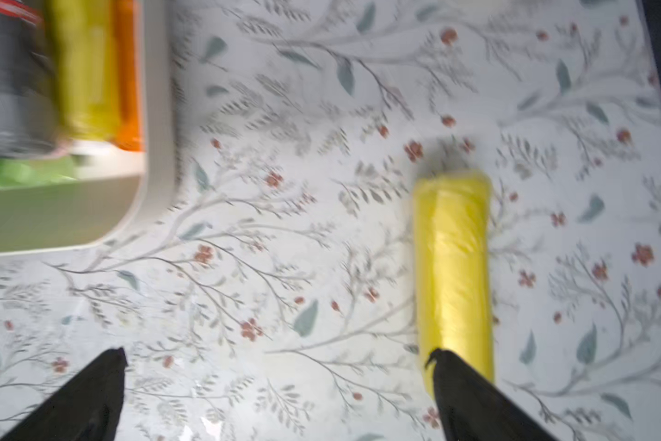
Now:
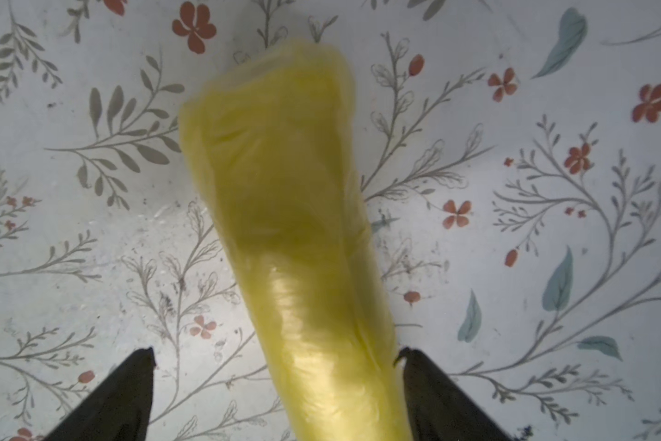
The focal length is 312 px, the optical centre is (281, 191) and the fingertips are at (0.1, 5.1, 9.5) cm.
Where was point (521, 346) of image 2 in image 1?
[561, 382]
